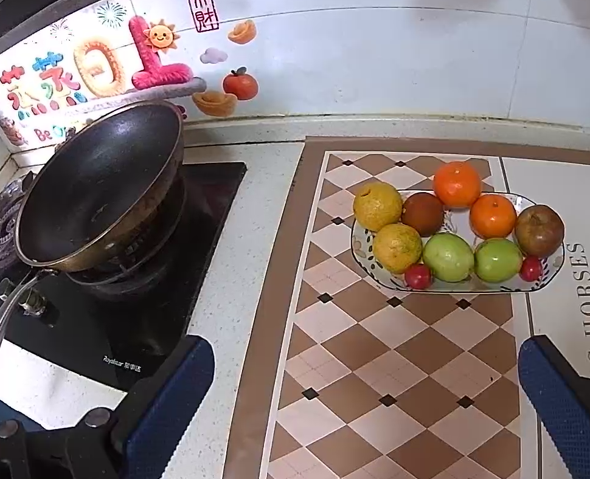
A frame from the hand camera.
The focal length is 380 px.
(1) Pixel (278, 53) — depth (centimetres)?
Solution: 53.0 cm
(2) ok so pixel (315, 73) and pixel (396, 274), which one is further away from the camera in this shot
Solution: pixel (315, 73)
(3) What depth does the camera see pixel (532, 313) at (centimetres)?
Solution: 37.7 cm
